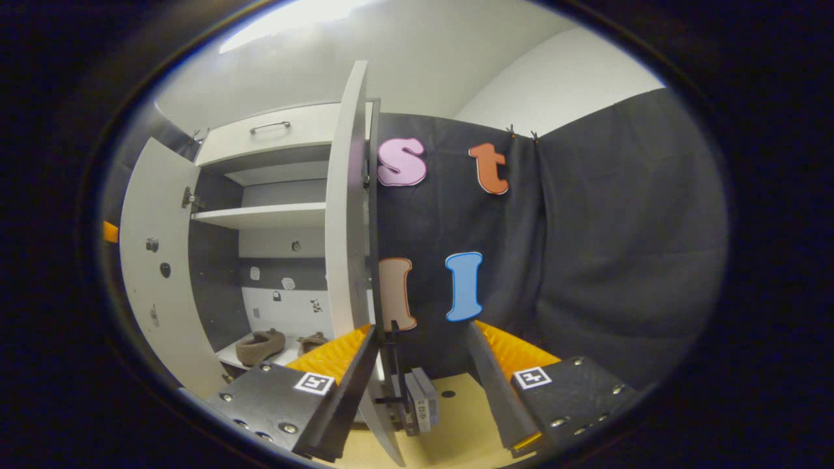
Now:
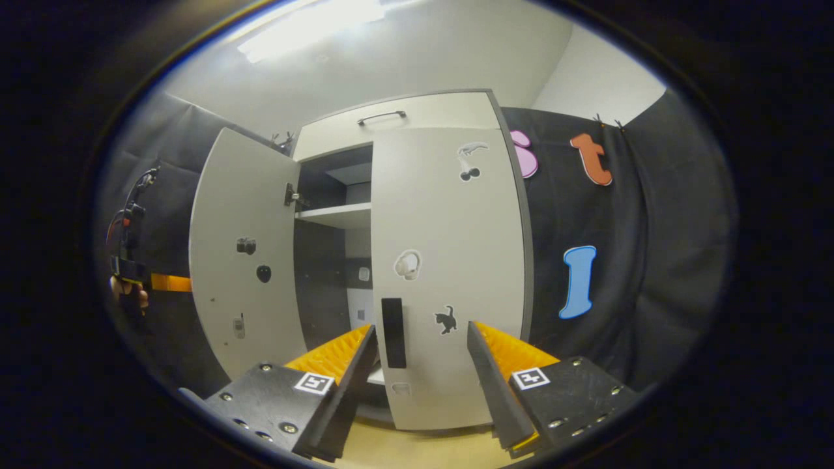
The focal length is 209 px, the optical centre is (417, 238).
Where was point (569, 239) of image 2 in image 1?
[452, 245]
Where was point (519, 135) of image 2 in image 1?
[414, 143]
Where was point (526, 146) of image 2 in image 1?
[419, 153]
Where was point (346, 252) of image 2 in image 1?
[239, 252]
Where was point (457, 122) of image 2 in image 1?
[330, 131]
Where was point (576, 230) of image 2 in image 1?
[461, 237]
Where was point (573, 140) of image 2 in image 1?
[472, 149]
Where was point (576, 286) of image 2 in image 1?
[461, 291]
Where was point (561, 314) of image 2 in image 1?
[449, 316]
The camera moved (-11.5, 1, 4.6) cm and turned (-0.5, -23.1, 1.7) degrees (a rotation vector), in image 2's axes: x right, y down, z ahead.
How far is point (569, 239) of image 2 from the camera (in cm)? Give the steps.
In image 1: (452, 245)
Lens distortion: too large to triangulate
Estimated depth ≈ 57.4 cm
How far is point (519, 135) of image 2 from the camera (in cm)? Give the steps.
In image 1: (414, 143)
Lens distortion: too large to triangulate
Estimated depth ≈ 63.4 cm
